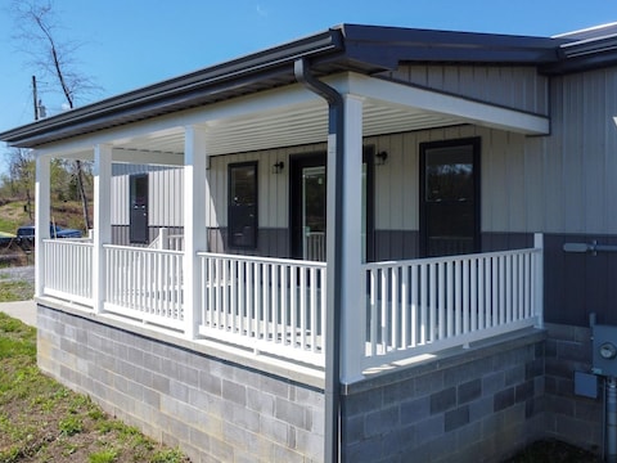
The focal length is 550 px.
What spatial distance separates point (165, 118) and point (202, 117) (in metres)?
0.68

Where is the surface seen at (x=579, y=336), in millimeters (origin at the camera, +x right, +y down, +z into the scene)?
(2520, 976, 5010)

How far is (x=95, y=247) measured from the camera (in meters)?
6.46

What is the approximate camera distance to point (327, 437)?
361cm

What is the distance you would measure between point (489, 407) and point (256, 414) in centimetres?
196

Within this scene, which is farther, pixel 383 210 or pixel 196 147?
pixel 383 210

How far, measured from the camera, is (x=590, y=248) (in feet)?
16.1

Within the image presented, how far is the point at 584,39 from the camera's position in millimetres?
5156

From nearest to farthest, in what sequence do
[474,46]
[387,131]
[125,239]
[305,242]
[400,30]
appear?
[400,30], [474,46], [387,131], [305,242], [125,239]

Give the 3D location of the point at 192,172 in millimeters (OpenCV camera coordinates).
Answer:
(-1037, -524, 5008)

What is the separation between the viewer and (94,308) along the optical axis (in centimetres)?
647

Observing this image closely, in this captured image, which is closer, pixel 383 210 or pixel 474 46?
pixel 474 46

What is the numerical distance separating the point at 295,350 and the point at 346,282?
0.79 m

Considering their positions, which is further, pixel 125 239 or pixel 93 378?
pixel 125 239

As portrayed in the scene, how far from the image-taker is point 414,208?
6.29 metres

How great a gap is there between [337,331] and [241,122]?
256cm

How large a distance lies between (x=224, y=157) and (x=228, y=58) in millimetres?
5038

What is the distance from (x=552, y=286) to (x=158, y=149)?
550 cm

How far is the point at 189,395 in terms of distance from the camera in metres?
5.01

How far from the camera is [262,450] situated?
13.9 feet

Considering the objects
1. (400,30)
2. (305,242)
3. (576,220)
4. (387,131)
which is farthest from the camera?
(305,242)

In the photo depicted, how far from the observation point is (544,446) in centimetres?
505

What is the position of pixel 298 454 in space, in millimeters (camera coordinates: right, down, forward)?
(-65, 1569, 3895)
